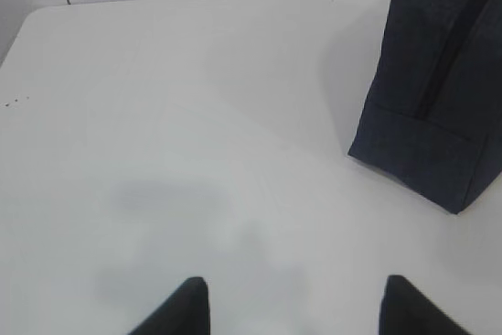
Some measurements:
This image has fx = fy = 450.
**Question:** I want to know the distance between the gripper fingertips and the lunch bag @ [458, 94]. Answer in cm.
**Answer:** About 19.7 cm.

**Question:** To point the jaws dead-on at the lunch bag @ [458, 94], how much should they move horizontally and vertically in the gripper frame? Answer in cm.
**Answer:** Right: 9.7 cm / up: 3.3 cm.

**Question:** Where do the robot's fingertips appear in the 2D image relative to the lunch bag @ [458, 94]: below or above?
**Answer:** Below.

